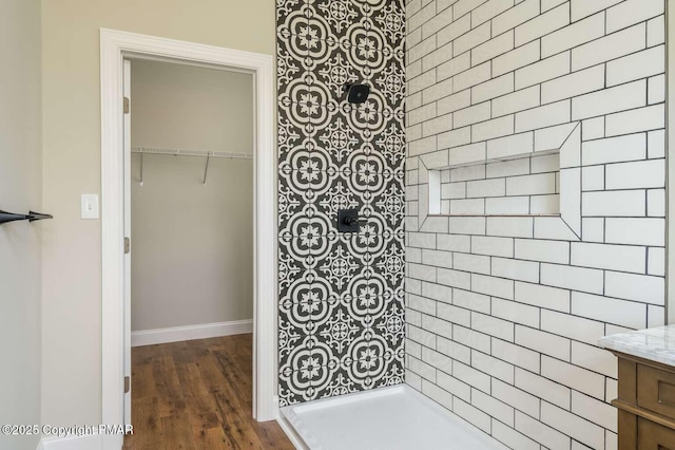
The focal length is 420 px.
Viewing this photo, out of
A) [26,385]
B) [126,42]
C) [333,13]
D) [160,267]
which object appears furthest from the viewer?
[160,267]

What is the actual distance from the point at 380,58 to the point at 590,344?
1908 mm

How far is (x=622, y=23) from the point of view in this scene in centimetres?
143

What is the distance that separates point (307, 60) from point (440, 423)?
2125mm

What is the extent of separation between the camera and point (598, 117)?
1.50 meters

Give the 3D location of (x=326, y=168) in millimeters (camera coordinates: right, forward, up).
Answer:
(-65, 2420, 329)

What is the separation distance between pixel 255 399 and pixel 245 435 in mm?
210

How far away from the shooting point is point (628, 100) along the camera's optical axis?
4.63 feet

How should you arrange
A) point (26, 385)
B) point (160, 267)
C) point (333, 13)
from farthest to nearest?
point (160, 267)
point (333, 13)
point (26, 385)

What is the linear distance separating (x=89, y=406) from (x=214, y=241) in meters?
2.12

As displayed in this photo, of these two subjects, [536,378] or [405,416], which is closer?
[536,378]

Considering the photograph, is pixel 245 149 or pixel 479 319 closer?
pixel 479 319

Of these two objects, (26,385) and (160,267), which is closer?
(26,385)

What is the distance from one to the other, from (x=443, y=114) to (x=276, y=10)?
1101 millimetres

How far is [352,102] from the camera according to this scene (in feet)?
7.99

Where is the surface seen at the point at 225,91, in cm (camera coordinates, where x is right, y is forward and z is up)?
(-108, 398, 128)

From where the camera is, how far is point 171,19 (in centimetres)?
214

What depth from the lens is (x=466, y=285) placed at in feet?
7.01

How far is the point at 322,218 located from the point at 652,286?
5.11ft

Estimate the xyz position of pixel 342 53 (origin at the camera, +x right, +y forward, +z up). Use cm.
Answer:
(3, 246, 101)

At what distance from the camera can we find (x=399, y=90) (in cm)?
260

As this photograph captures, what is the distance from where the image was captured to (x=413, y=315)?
255 centimetres

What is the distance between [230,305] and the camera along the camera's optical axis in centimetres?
411
